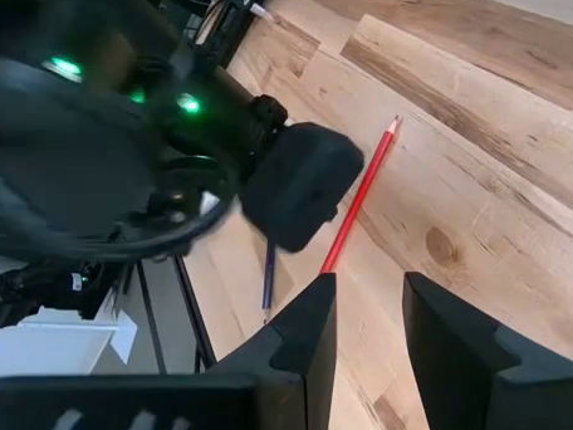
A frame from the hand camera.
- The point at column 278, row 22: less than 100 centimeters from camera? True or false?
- true
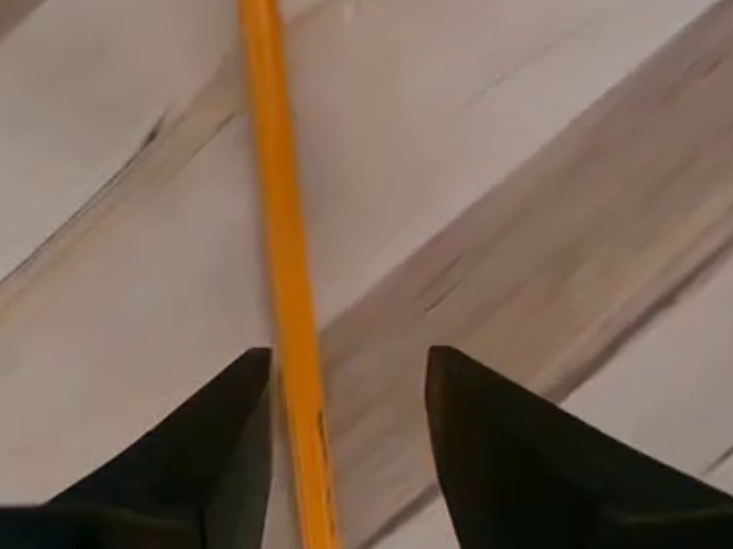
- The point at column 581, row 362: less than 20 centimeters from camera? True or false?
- true
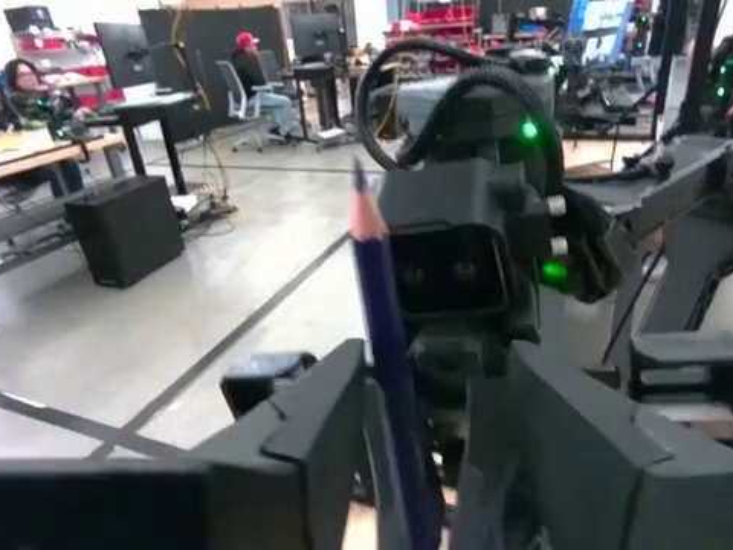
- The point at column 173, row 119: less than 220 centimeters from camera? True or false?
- false
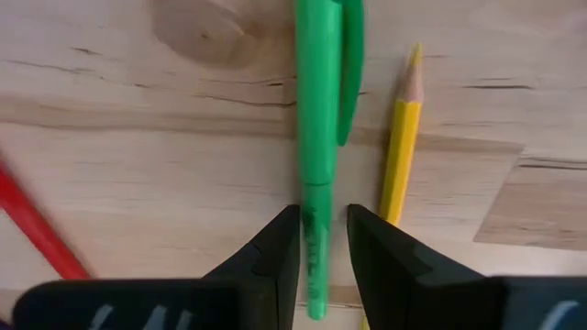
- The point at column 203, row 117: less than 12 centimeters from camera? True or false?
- true
